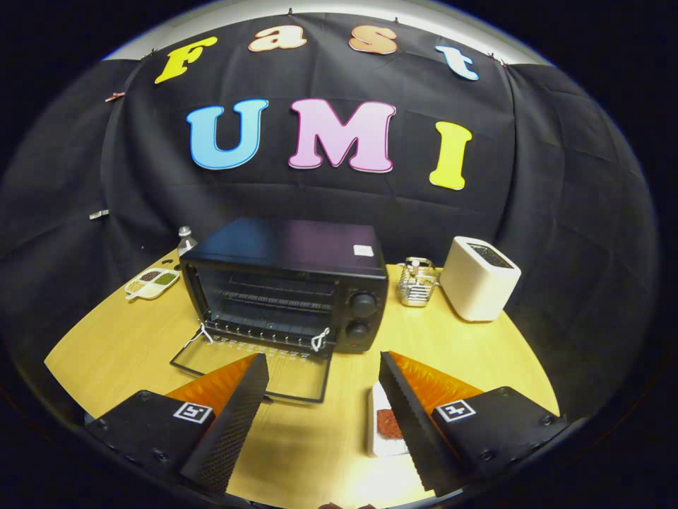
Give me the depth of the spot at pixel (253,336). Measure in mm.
I'd estimate 367 mm.
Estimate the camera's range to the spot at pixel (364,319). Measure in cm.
34.4 cm, roughly.
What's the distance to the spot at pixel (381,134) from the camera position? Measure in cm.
It's 69.4 cm away.
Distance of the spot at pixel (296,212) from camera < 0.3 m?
Nope
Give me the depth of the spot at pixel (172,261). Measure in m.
The spot at pixel (172,261) sits about 0.630 m away.
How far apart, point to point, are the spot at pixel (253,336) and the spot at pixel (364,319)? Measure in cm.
I'd say 19.8 cm.
